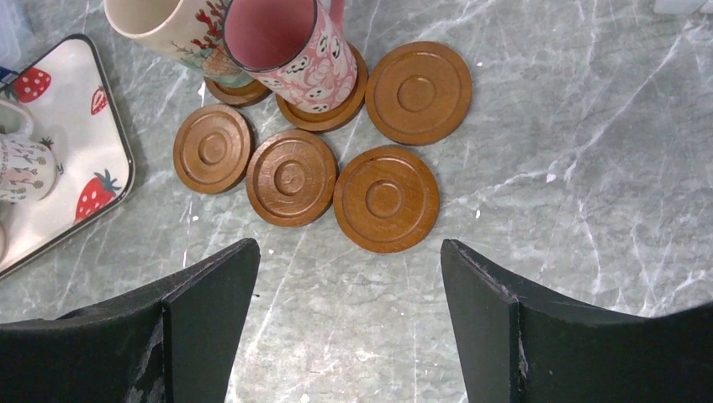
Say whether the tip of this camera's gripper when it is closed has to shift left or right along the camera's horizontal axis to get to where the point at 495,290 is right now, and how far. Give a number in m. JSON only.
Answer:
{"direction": "right", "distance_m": 0.038}

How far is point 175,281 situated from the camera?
0.10 meters

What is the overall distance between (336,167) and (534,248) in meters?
0.21

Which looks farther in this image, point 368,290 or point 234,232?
point 234,232

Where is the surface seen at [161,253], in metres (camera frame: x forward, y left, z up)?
(0.452, 0.251, -0.067)

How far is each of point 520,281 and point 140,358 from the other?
3.51 inches

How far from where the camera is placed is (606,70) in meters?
0.34

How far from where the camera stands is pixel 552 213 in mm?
339

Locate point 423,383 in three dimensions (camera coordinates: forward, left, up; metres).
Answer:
(0.354, -0.059, -0.179)

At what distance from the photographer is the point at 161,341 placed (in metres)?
0.08

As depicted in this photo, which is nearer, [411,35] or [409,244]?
[409,244]

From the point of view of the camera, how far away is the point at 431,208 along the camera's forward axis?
35.9 cm

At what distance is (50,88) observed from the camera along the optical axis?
0.53m

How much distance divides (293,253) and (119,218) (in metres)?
0.26

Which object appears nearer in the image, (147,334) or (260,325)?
(147,334)

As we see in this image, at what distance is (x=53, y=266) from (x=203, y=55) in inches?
15.27

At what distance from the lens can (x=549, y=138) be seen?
0.35m

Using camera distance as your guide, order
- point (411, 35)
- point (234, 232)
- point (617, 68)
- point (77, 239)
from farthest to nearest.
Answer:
point (77, 239)
point (234, 232)
point (411, 35)
point (617, 68)

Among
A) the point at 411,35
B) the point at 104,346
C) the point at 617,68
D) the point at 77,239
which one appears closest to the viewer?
the point at 104,346

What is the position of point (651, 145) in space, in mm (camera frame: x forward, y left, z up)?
(324, -258, 49)

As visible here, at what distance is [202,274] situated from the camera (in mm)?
101

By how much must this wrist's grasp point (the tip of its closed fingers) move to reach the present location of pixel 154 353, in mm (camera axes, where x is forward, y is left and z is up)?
(-73, 38, -13)

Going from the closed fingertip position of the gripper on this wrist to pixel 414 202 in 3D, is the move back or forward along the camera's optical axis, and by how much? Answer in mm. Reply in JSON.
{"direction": "forward", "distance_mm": 217}

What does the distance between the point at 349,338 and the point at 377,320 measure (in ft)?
0.12

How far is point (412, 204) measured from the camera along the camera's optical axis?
1.203 feet

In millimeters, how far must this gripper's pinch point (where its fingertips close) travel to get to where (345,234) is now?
232

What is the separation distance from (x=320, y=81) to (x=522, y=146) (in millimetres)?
202
